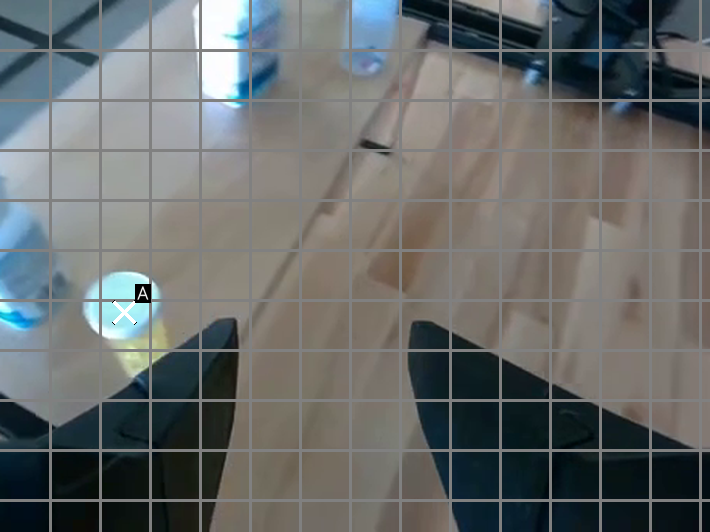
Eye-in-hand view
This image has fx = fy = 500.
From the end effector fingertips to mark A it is 102 mm.
